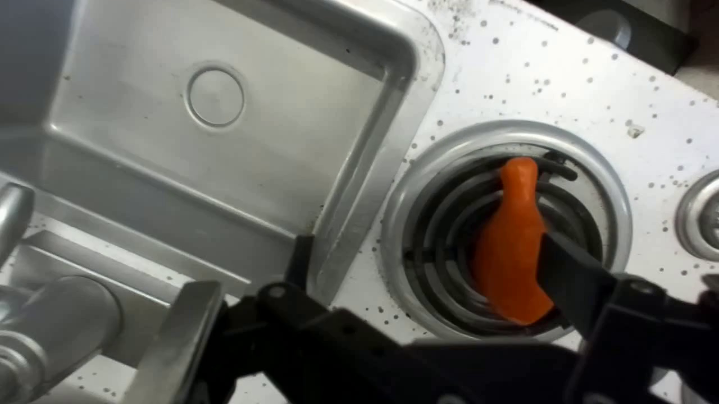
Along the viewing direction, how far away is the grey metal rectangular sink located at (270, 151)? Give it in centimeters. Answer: 29.0 centimeters.
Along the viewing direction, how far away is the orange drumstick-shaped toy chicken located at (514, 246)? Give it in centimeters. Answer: 19.9 centimeters.
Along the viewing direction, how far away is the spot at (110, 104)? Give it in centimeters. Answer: 28.7 centimeters.
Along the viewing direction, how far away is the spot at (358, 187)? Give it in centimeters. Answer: 22.2 centimeters.
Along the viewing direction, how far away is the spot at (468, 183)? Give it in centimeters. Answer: 21.2 centimeters.
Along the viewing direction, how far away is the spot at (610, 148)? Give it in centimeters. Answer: 21.9 centimeters.
